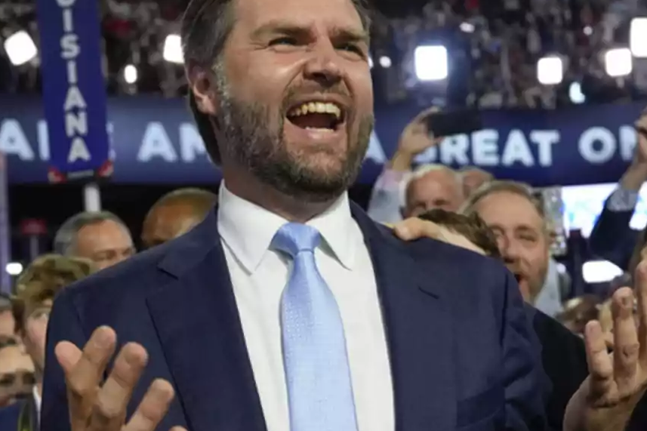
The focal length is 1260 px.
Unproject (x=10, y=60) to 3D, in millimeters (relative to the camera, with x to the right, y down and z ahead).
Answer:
(-2815, -1394, 11285)

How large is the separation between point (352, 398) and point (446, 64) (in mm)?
7474

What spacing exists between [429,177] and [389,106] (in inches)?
326

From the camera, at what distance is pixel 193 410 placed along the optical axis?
148cm

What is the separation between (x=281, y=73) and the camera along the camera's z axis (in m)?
1.60

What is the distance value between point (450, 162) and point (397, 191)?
812 cm

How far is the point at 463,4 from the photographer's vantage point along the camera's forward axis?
1280 cm

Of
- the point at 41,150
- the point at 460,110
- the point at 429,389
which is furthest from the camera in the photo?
the point at 41,150

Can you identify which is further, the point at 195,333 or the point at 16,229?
the point at 16,229

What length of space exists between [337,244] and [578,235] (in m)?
8.24

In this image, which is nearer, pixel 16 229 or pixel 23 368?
pixel 23 368

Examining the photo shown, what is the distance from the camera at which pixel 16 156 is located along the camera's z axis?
11.6 m

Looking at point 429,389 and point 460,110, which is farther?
point 460,110

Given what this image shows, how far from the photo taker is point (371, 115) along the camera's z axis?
5.47ft

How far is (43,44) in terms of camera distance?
20.4ft

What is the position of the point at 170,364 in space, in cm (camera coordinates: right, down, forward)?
(-18, 18, 152)

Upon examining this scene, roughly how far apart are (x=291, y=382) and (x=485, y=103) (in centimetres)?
1098

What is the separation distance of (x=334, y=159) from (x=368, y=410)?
0.32 m

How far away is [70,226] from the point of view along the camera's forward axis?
3.85 meters

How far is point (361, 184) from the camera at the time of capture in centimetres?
1267

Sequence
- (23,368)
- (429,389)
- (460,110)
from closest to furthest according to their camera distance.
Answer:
(429,389) → (23,368) → (460,110)

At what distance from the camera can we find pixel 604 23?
12.6 meters

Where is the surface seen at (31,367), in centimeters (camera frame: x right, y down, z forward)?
(-82, 43, 354)
